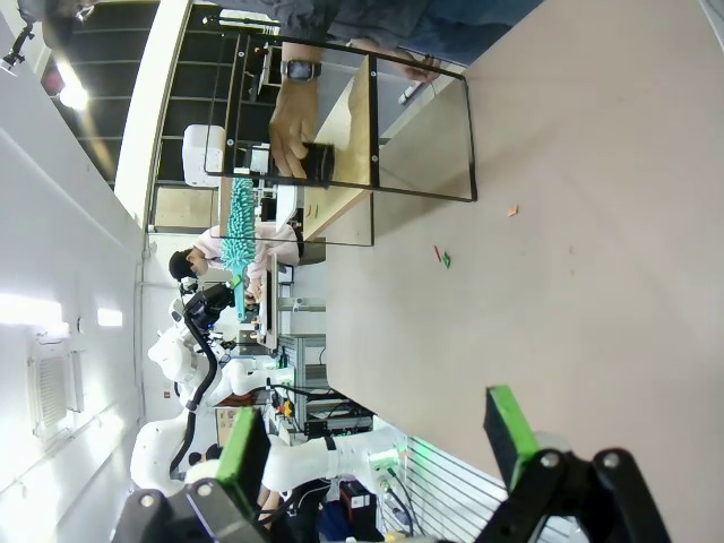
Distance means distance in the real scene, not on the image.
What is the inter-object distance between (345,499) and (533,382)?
217.3cm

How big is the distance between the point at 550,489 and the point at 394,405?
0.741m

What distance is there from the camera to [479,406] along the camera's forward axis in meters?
0.528

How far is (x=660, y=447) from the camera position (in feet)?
0.865

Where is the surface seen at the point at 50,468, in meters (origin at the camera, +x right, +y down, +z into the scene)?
(-2.301, 1.391, 2.118)

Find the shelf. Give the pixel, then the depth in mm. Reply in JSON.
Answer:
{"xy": [362, 126], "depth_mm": 518}

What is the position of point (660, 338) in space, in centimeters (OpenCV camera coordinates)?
(25.4, 5.0, 27.9)

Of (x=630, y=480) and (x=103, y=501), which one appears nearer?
(x=630, y=480)

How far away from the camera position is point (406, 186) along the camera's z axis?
29.94 inches

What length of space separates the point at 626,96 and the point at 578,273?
18.5 cm

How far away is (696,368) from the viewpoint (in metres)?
0.242

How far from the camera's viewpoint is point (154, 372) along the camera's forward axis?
5.336 meters

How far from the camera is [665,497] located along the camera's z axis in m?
0.245

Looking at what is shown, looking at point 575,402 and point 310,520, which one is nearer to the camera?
point 575,402

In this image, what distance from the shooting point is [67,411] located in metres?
2.636

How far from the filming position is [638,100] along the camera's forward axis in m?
0.288

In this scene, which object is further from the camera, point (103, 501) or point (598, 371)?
point (103, 501)

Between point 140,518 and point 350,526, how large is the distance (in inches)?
101.03
